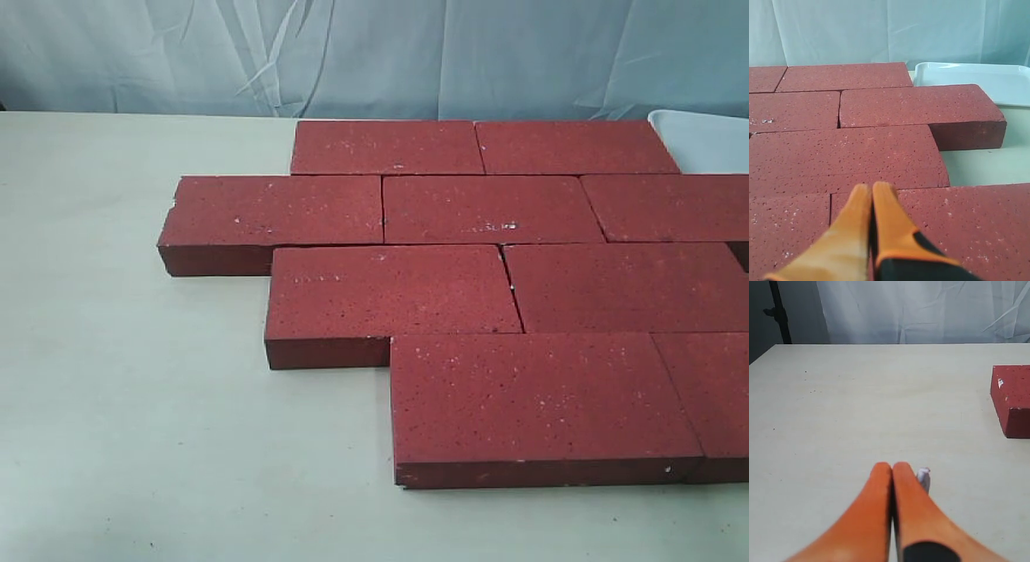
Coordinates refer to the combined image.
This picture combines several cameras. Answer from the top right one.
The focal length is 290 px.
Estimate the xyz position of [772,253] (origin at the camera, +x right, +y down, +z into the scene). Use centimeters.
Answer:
(-9.7, 9.4, 24.2)

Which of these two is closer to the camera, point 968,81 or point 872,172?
point 872,172

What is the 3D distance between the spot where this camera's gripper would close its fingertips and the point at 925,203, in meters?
0.175

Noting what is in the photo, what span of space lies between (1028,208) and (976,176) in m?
0.113

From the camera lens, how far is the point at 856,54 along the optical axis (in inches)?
26.79

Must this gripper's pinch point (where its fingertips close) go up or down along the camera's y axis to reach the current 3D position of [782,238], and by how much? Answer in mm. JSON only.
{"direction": "down", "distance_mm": 59}

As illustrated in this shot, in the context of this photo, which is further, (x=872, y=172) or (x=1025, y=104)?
(x=1025, y=104)

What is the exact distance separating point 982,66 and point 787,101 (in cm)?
45.4

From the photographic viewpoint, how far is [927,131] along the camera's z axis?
1.280ft

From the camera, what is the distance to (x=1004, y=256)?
24.7 centimetres

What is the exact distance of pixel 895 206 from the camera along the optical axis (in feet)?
0.316

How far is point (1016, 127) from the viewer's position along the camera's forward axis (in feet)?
1.623

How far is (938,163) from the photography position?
0.338 meters

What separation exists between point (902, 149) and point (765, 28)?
0.486 meters

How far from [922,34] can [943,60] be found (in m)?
0.082

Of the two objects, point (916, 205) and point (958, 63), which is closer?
point (916, 205)

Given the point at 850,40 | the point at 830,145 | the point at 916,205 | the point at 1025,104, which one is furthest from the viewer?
the point at 850,40

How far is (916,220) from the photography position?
0.894 ft

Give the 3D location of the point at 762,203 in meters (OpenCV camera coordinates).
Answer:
(-0.125, 0.062, 0.283)

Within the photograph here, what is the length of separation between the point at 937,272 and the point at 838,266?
2.1 cm

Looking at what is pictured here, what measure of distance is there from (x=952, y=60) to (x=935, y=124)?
0.348 metres

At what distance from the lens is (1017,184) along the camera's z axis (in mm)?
314

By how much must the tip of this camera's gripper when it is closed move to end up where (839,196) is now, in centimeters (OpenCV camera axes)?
(-4.3, 3.0, 17.1)

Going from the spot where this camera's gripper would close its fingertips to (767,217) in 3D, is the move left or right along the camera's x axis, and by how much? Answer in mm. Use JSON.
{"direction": "left", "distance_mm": 108}

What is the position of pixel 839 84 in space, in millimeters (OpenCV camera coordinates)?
(-89, -101, 508)

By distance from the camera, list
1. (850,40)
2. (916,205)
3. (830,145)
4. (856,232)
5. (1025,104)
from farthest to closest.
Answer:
(850,40), (1025,104), (830,145), (916,205), (856,232)

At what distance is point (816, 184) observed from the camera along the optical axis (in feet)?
1.008
